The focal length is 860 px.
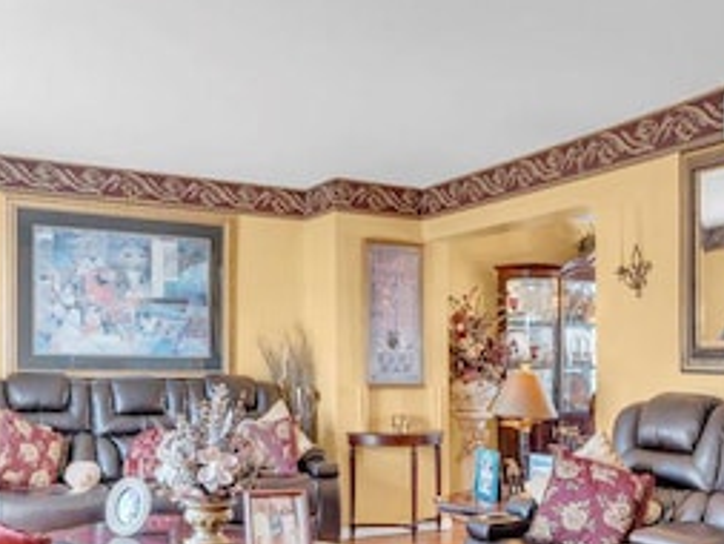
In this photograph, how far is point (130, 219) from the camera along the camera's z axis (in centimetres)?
594

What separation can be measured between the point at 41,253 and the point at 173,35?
272 centimetres

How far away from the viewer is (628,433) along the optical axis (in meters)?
3.92

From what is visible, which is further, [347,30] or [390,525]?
[390,525]

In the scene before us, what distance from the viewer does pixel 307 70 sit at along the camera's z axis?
382 cm

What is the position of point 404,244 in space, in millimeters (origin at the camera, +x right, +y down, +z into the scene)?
(325, -180, 6341)

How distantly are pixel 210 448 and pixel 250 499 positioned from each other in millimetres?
335

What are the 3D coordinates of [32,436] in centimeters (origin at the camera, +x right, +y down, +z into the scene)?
(-195, 99, 513)

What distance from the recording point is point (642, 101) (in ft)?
13.7

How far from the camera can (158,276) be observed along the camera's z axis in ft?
19.7

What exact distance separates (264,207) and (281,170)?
24.3 inches

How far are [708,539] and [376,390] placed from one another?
3.42m

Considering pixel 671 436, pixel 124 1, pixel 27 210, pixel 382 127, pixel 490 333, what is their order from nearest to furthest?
pixel 124 1 < pixel 671 436 < pixel 382 127 < pixel 27 210 < pixel 490 333

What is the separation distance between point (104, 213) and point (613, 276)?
11.0 ft

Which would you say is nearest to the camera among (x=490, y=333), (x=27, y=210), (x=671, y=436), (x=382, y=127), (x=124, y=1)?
(x=124, y=1)

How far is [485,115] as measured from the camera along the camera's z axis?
14.7 ft

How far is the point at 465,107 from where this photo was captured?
4323mm

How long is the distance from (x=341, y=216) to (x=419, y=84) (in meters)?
2.22

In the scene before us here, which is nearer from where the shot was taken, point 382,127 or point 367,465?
point 382,127

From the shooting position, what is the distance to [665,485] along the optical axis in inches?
142

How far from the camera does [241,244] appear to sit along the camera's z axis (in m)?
6.32

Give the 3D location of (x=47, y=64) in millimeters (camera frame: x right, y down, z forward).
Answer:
(-1333, -868, 3810)
